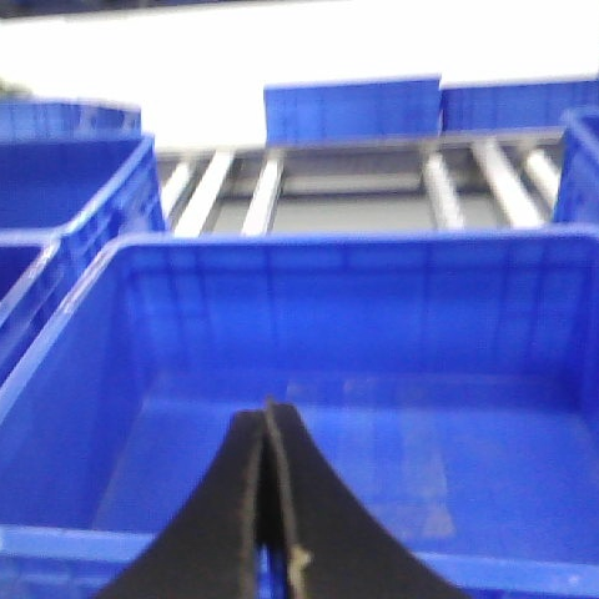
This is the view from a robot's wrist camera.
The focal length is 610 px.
Seen from the wrist camera, the empty blue box near 357,462 is offset from the fingertips by 8 cm right.
The depth at the empty blue box near 357,462 is 53 cm.
